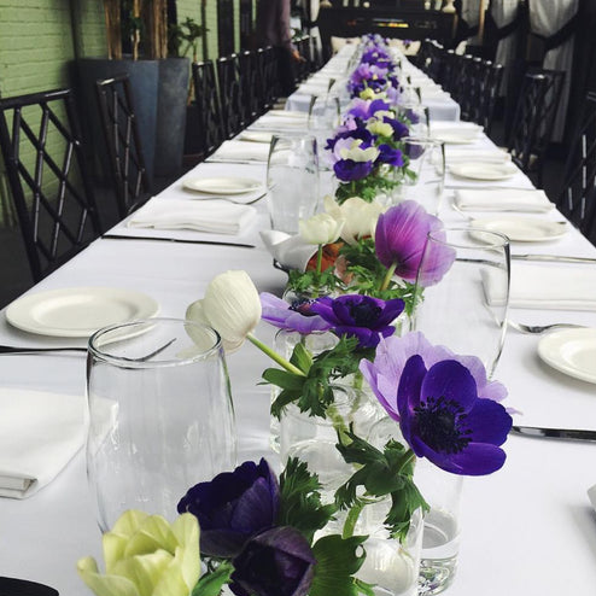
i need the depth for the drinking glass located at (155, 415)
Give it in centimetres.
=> 71.7 centimetres
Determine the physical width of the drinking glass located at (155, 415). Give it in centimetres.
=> 8.6 centimetres
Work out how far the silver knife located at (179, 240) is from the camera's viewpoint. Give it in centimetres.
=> 159.9 centimetres
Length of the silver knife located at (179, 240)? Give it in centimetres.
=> 20.0 centimetres
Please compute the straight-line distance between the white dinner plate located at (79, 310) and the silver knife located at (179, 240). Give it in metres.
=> 0.356 metres
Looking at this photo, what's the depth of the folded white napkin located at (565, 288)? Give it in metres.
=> 1.414 metres
